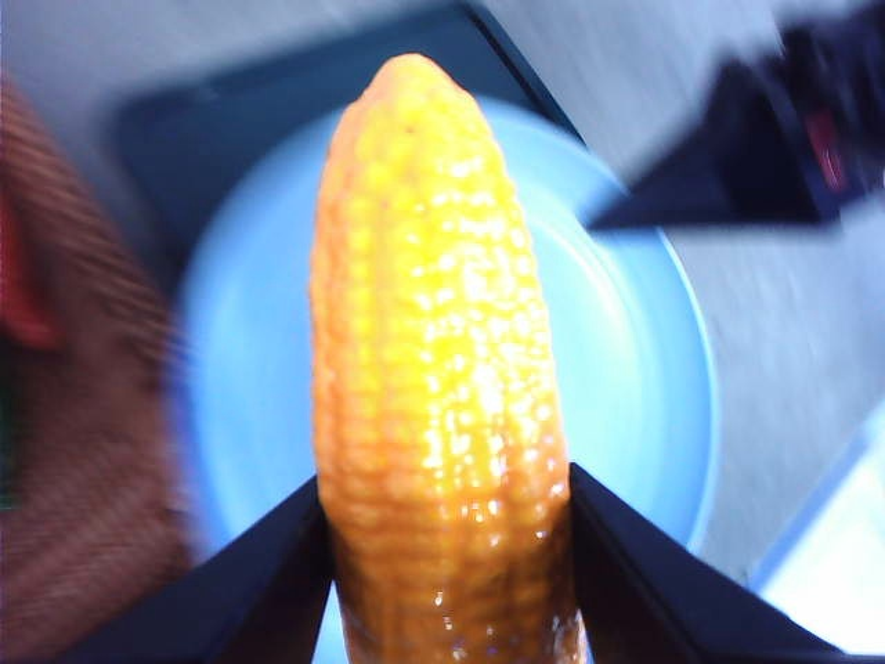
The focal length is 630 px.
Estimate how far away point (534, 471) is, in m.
0.093
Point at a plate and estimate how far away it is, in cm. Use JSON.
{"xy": [634, 367], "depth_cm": 33.9}
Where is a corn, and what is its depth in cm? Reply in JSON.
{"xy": [440, 443], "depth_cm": 8.7}
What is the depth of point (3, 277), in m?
0.266
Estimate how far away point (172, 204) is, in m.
0.335
